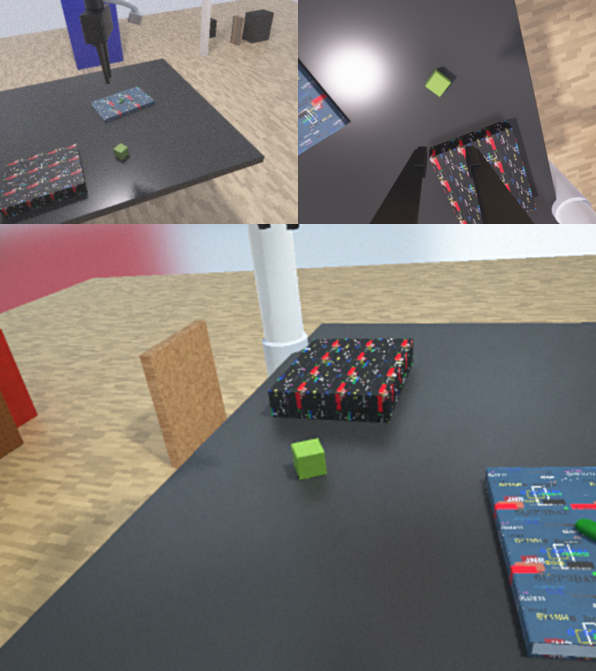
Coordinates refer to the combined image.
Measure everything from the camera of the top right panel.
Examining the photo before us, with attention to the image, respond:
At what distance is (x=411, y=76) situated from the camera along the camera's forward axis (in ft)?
1.358

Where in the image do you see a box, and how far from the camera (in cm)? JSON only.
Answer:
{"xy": [499, 157], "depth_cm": 43.8}

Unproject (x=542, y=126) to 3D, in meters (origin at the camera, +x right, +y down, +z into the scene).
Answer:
(0.570, 0.085, 1.289)

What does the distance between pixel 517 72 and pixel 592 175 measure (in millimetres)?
1388

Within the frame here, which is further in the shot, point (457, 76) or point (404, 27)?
point (457, 76)

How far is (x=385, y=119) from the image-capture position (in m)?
0.439

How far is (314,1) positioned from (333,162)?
1.034ft

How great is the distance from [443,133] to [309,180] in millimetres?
319

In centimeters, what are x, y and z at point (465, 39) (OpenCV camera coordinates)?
(3.4, -13.3, 39.9)

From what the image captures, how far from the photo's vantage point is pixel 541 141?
48.1 centimetres

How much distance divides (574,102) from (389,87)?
3.891 feet

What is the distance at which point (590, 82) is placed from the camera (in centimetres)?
121.8

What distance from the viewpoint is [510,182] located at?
1.507 ft

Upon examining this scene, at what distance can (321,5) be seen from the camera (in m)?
0.365

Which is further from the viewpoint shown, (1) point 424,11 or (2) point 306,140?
(2) point 306,140

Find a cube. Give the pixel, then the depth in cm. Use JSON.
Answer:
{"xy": [438, 83], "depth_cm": 38.8}

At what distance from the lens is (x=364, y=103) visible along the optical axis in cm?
42.5

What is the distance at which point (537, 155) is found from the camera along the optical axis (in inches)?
19.35
